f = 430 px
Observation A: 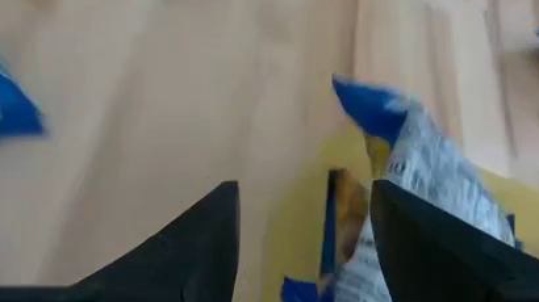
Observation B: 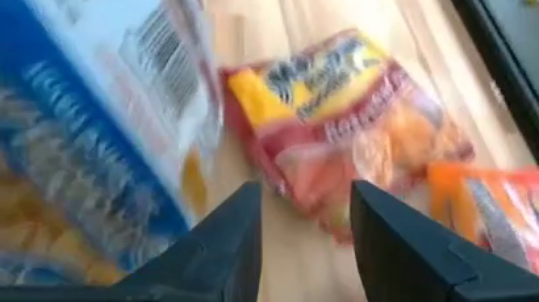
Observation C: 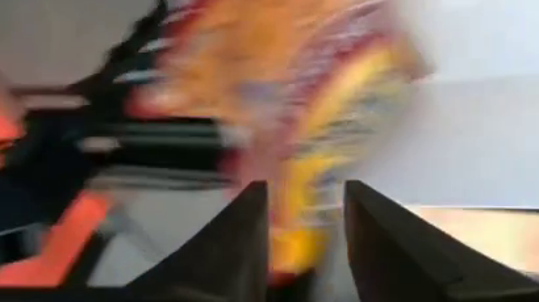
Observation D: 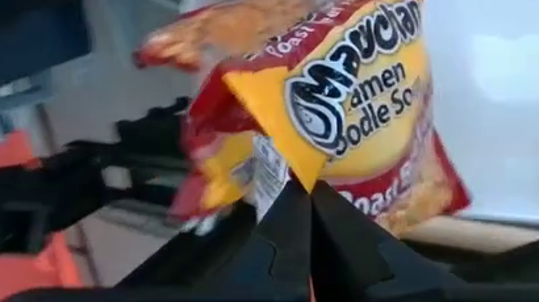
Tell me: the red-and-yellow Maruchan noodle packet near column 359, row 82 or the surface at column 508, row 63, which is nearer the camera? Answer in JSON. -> {"value": "red-and-yellow Maruchan noodle packet near column 359, row 82"}
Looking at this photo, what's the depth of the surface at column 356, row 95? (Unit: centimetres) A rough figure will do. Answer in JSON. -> {"value_cm": 11}
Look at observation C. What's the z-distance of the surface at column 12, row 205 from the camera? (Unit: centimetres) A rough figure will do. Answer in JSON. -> {"value_cm": 33}
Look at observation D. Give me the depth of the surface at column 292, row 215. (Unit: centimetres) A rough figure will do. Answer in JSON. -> {"value_cm": 8}
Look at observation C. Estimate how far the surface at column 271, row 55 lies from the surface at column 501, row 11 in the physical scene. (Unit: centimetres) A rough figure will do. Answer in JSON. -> {"value_cm": 11}
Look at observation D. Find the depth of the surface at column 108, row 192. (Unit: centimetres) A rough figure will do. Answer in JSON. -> {"value_cm": 44}
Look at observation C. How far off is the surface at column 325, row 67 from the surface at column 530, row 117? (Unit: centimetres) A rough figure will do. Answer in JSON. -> {"value_cm": 10}
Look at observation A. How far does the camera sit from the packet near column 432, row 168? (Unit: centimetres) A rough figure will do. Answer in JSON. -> {"value_cm": 15}
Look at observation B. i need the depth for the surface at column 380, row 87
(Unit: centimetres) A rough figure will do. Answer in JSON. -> {"value_cm": 27}
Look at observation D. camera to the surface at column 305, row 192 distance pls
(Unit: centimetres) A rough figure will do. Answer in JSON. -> {"value_cm": 10}
